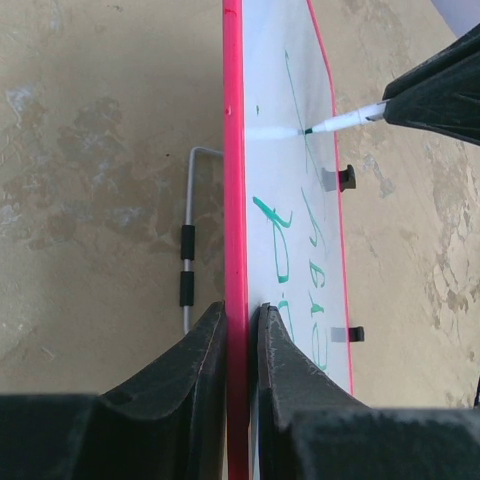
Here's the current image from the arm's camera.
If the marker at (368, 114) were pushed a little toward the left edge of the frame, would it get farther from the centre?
no

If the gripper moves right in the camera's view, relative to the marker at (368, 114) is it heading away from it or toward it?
toward it

